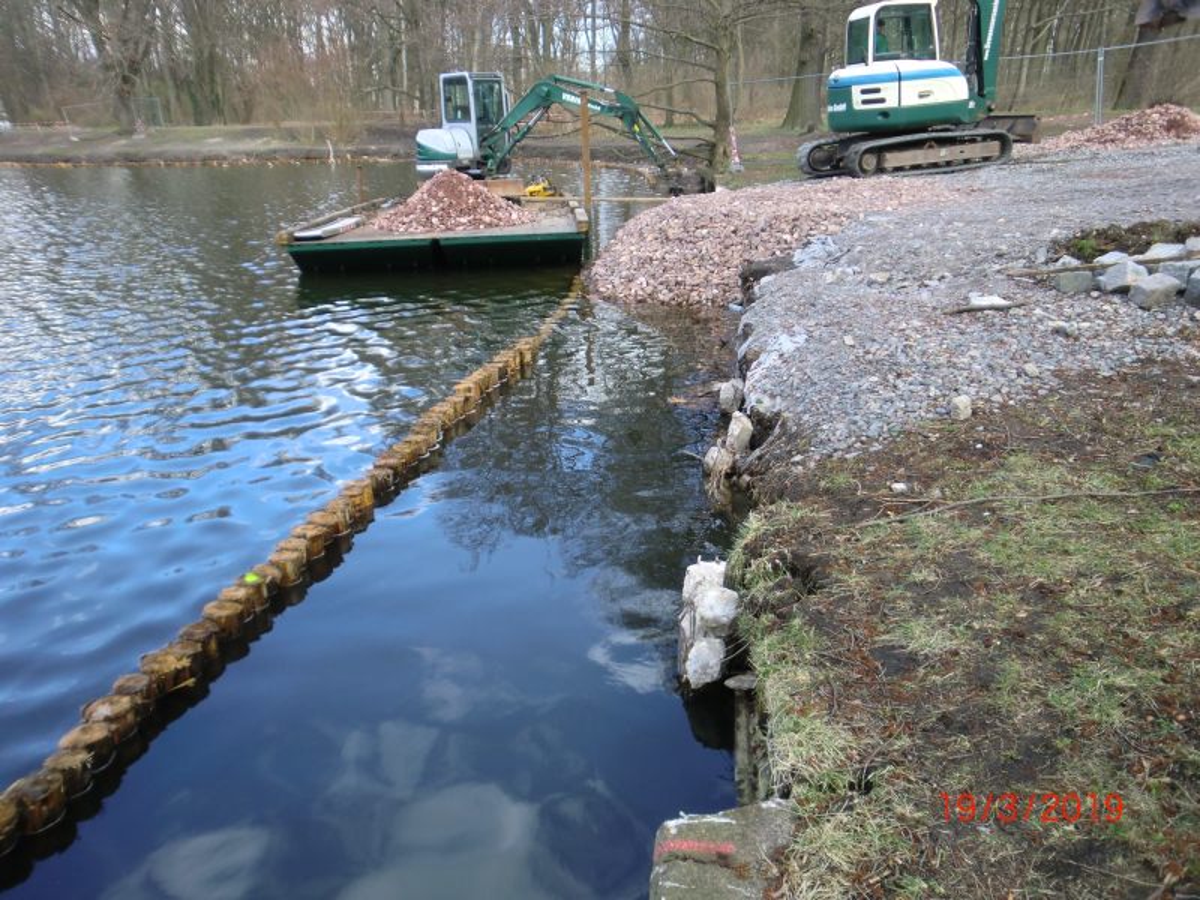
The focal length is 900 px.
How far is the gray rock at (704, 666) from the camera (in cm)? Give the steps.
Edges: (700, 637), (700, 688)
Real size ≈ 18.4 cm
Size in pixels = 688 - 637 = 51 px
Depth = focal length · real size / size in pixels = 900 · 18.4 / 51 = 324.7 cm
